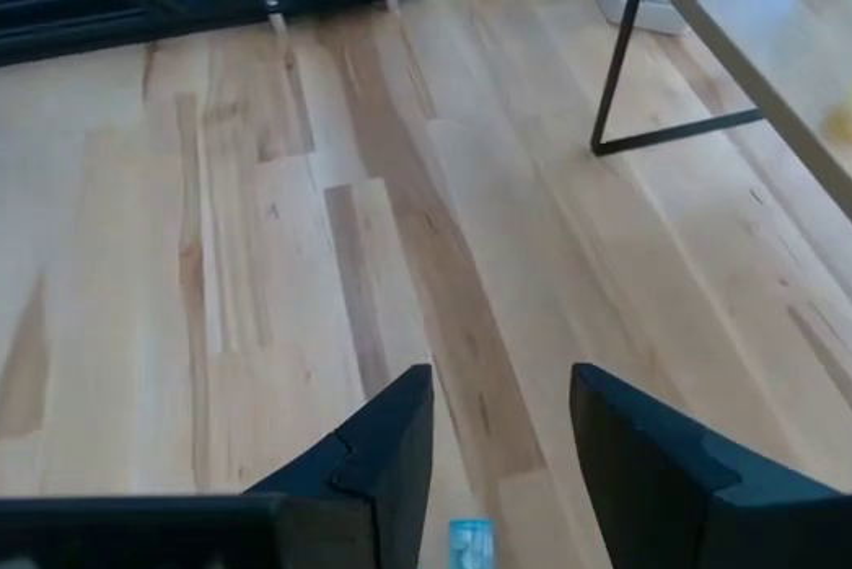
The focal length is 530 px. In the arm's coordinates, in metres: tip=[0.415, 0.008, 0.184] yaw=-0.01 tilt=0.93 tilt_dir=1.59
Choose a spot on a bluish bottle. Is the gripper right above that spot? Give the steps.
Bluish bottle: pixel (466, 548)
Going straight down, the gripper lands at: (494, 526)
Offset right in the image ≈ -0.014 m
Offset up in the image ≈ -0.011 m
Image right, in the arm's axes = (cos(yaw), sin(yaw)) = (cos(-0.01), sin(-0.01)) = (1.000, -0.010)
Image up, in the arm's axes = (-sin(yaw), cos(yaw)) = (0.010, 1.000)
Move = offset right * image right + offset up * image up = -0.014 * (1.000, -0.010) + (-0.011) * (0.010, 1.000) = (-0.014, -0.011) m
Target = tip + move = (0.415, 0.008) + (-0.014, -0.011) = (0.401, -0.003) m
Distance to move = sqrt((-0.014)^2 + (-0.011)^2) = 0.018 m
Lined up (within 0.02 m)? 0.018 < 0.02, so yes
